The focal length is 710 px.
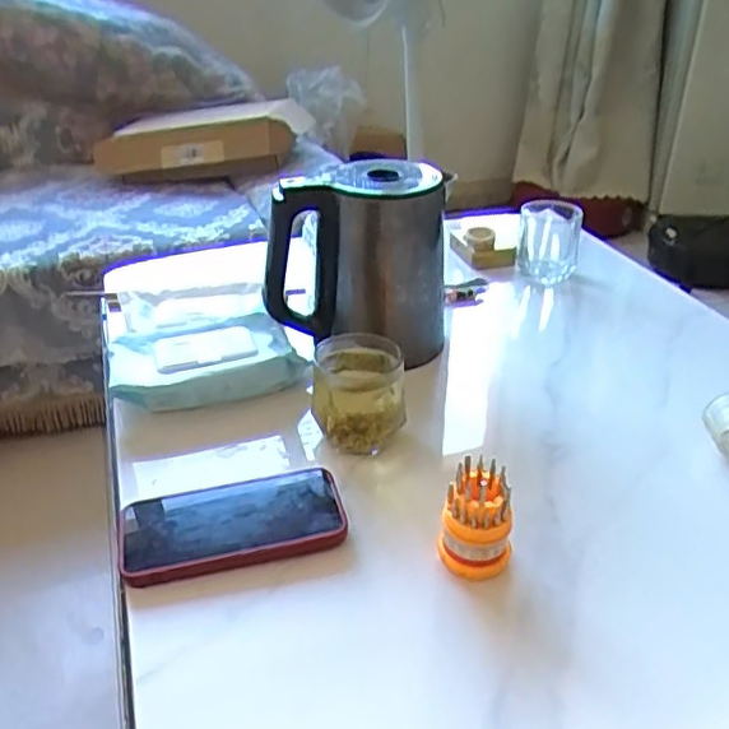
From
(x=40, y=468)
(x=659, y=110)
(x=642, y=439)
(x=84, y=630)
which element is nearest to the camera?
(x=642, y=439)

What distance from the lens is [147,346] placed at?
0.694 m

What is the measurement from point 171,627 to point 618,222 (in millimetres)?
2330

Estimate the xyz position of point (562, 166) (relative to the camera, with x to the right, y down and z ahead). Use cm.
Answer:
(66.4, -66.4, 237.7)

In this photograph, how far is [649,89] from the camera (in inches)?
89.22

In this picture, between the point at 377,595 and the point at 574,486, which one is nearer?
the point at 377,595

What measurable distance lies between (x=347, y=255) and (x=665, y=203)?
6.770 ft

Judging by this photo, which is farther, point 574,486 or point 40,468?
point 40,468

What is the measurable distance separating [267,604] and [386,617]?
0.268 ft

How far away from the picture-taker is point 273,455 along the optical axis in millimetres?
623

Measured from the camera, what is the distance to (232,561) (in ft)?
1.646

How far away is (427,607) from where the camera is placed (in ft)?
1.539

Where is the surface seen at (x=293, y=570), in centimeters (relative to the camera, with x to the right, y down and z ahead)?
(-5.0, 14.6, 50.3)

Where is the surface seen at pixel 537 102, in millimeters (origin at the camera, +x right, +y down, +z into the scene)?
(594, -901, 2440)

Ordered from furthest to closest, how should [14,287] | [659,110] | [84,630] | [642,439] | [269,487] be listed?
[659,110] > [14,287] > [84,630] > [642,439] > [269,487]

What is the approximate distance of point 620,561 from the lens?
519mm

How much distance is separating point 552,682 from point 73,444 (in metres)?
1.164

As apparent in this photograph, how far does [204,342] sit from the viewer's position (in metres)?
0.682

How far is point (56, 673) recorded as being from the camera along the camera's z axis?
94.5 cm

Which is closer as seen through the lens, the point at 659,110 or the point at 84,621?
the point at 84,621

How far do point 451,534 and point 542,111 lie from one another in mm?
2229

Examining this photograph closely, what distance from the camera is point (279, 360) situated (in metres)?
0.678

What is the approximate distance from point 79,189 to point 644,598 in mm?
1435
